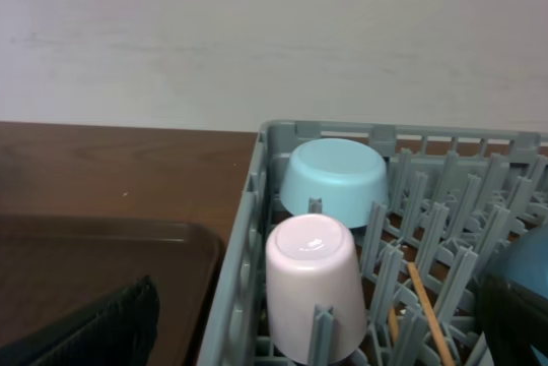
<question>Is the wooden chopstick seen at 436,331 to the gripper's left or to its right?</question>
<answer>I'd say right.</answer>
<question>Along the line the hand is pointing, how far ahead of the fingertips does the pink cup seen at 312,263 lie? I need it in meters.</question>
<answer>About 0.084 meters along the axis.</answer>
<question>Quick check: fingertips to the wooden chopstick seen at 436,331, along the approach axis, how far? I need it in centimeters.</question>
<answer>Estimated 10.9 centimeters.</answer>
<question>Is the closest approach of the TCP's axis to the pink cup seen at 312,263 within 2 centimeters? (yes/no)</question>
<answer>no</answer>
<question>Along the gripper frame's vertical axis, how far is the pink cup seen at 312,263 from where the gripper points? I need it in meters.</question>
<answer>You'd move 0.053 meters down.</answer>
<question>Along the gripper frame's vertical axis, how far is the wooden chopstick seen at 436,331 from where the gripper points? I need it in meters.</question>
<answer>You'd move 0.137 meters down.</answer>
